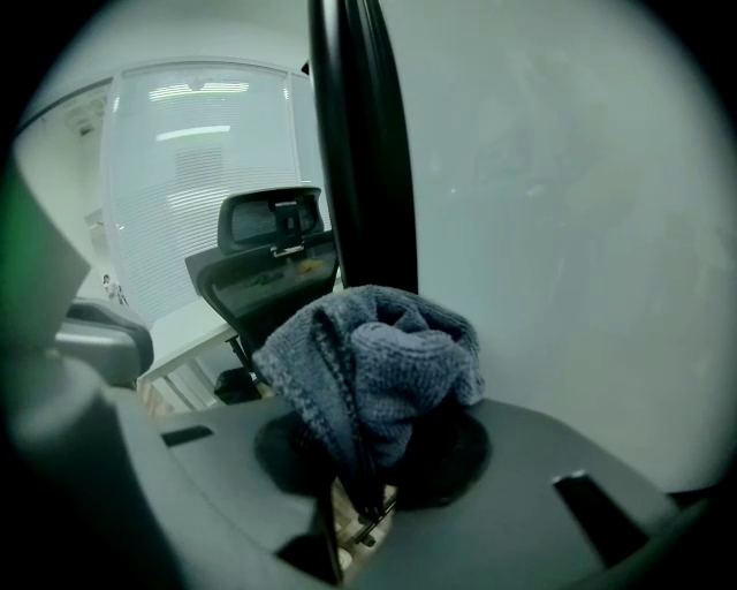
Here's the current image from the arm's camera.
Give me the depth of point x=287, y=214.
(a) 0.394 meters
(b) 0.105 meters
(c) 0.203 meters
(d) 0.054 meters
a
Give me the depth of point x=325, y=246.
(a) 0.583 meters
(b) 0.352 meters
a
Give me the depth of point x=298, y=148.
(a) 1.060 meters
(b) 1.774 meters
a
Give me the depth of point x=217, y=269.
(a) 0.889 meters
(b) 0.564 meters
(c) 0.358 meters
c
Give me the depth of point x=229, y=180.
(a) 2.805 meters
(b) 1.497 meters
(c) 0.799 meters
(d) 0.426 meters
c
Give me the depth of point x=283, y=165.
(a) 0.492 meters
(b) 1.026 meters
b
